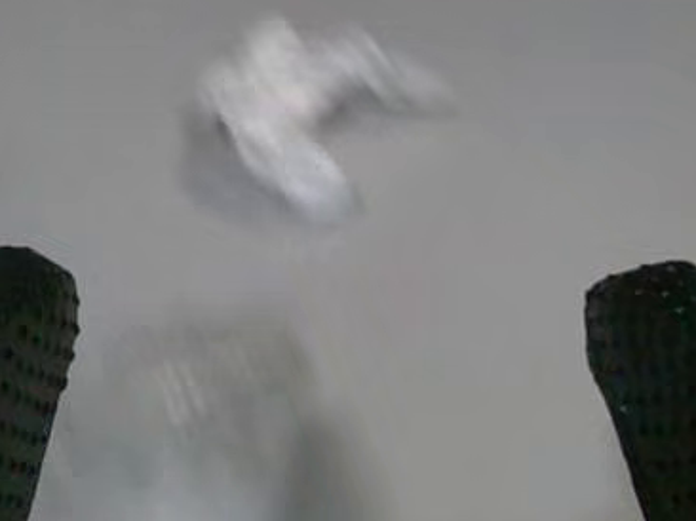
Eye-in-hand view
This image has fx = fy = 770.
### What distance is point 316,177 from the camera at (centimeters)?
Roughly 24.7cm

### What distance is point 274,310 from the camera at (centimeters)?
Roughly 20.9cm

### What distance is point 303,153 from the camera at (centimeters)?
Roughly 25.1cm

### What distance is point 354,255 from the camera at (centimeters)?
Roughly 22.5cm

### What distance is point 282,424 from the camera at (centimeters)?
Roughly 18.2cm

